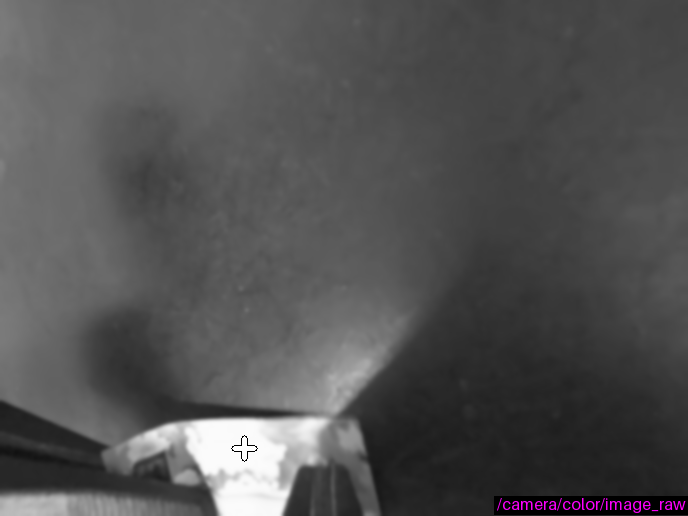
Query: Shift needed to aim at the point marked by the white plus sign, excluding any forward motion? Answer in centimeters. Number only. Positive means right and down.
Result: [-1.9, 0.0]
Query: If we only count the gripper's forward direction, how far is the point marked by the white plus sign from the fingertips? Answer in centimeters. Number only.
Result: 1.2
